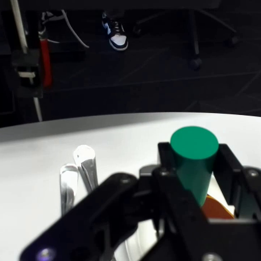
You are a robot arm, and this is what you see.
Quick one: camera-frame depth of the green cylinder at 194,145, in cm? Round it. I'd estimate 16 centimetres.
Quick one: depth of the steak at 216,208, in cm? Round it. I'd estimate 27 centimetres.
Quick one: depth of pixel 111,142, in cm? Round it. I'd estimate 31 centimetres.
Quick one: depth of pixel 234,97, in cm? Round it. I'd estimate 150 centimetres.
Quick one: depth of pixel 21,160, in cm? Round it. I'd estimate 29 centimetres.
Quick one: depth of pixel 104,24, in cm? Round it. I'd estimate 161 centimetres.
